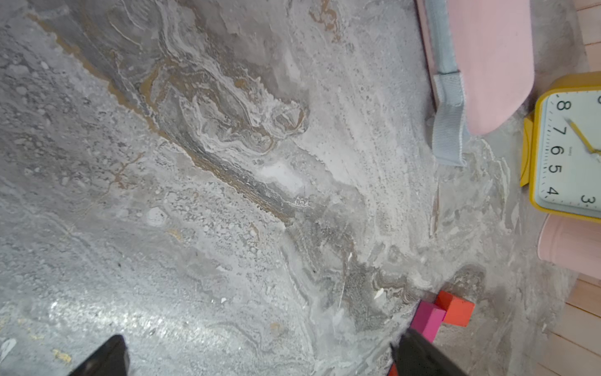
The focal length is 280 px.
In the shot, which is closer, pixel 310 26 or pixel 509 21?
pixel 310 26

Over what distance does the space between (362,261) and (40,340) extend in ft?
0.725

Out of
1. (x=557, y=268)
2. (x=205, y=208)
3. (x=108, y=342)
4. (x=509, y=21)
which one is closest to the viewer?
(x=108, y=342)

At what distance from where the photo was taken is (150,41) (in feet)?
0.404

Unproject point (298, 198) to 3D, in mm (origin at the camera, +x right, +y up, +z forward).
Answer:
(-3, -7, 196)

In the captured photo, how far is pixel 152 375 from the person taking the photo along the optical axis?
161 mm

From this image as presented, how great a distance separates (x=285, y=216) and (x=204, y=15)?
0.397ft

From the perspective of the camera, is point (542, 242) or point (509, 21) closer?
point (509, 21)

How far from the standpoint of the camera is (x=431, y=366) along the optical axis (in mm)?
83

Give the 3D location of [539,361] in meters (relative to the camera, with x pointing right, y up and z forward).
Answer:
(0.494, -0.339, 0.664)

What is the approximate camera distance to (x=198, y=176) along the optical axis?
151mm

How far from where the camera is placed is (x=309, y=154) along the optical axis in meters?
0.192

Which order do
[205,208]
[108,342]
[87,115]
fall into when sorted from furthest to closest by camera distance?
[205,208] → [87,115] → [108,342]

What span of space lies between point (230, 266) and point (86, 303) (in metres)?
0.079

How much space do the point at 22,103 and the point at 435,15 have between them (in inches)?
9.38

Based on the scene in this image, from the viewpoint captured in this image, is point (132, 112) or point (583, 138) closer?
point (132, 112)

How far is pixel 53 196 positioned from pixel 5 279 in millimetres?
41

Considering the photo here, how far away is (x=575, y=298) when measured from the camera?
0.687m

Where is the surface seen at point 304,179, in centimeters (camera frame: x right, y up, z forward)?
(0.1, 0.6, 19.4)

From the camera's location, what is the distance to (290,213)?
7.64 inches

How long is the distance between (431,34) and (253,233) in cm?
18.0

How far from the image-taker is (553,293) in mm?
595

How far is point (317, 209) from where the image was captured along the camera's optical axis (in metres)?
0.207
